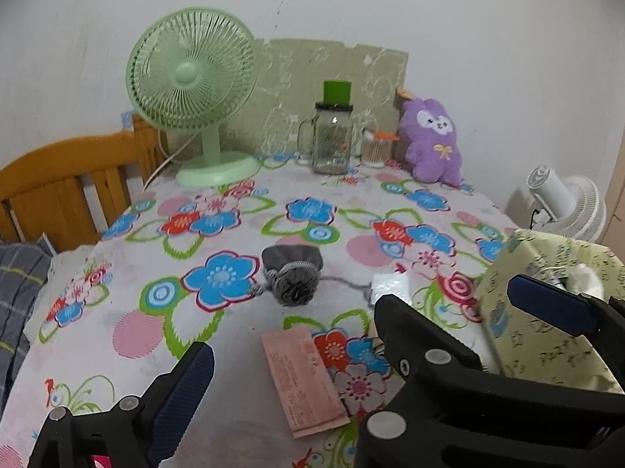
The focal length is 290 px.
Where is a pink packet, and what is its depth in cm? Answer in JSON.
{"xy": [312, 406], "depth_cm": 17.6}
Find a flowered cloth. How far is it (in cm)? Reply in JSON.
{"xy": [173, 275], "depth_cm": 28.3}
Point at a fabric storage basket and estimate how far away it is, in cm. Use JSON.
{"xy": [532, 349], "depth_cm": 16.5}
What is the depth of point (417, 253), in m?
0.336
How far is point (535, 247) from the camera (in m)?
0.207
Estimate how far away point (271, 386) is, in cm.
19.5
